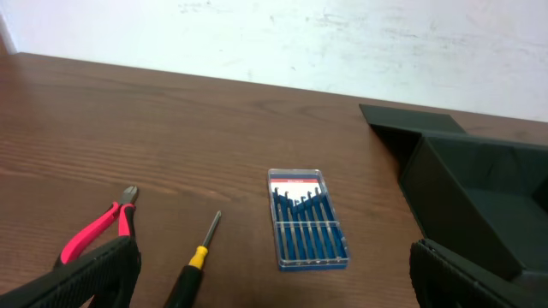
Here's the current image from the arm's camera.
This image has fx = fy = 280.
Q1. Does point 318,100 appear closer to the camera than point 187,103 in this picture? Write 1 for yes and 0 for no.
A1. 0

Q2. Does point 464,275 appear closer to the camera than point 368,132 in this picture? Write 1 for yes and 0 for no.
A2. 1

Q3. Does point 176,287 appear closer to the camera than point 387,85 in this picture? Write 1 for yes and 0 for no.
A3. 1

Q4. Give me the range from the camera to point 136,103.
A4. Around 47.4 cm.

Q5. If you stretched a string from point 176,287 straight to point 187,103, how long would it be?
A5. Straight line: 34.4 cm.

